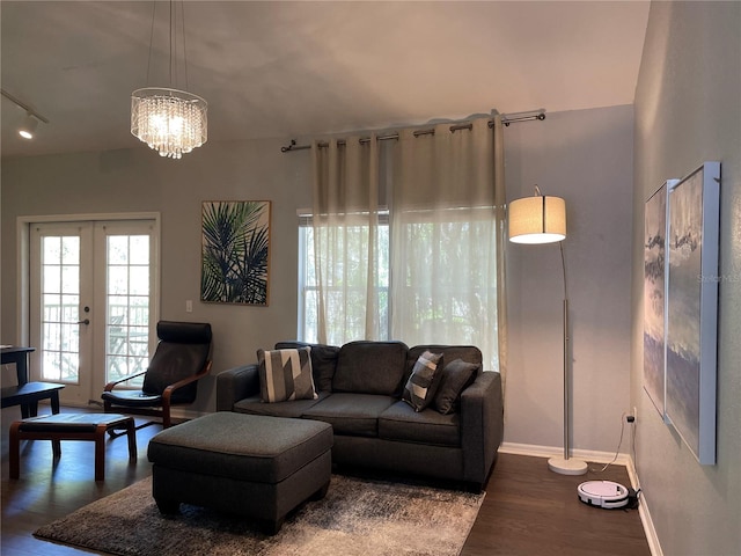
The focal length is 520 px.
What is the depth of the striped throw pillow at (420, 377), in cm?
339.1
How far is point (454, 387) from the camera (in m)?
3.28
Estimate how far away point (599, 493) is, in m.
2.98
